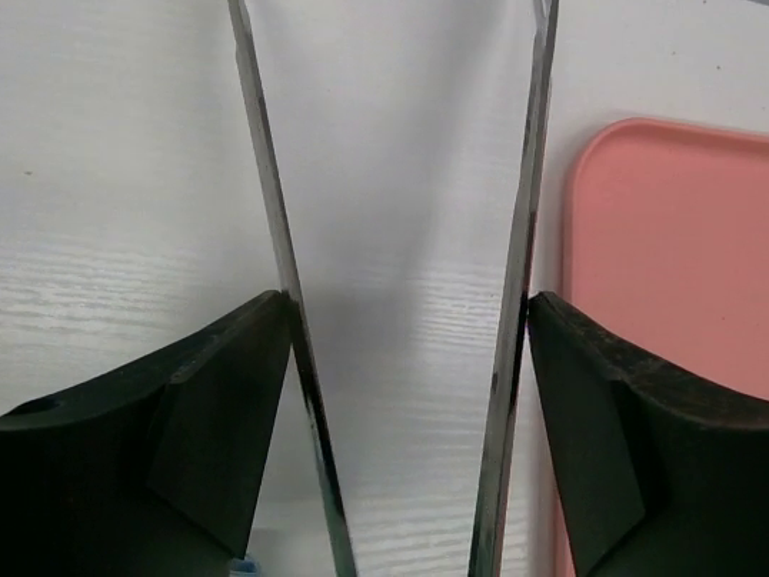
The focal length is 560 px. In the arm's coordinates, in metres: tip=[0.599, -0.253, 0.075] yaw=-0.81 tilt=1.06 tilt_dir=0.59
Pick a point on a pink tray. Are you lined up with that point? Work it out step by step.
Pink tray: at (705, 234)
Spot straight below the gripper: (373, 308)
Offset right in the image: about 0.141 m
Offset up in the image: about 0.032 m
Image right, in the arm's axes = (cos(yaw), sin(yaw)) = (cos(-0.81), sin(-0.81)) = (0.689, -0.724)
Image up, in the arm's axes = (-sin(yaw), cos(yaw)) = (0.724, 0.689)
Move = offset right * image right + offset up * image up = 0.141 * (0.689, -0.724) + 0.032 * (0.724, 0.689) = (0.120, -0.080) m
Goal = tip + move = (0.599, -0.253) + (0.120, -0.080) = (0.719, -0.333) m
Length of the move = sqrt(0.120^2 + (-0.080)^2) = 0.144 m
Lined up (within 0.02 m)? 0.144 >= 0.02, so no
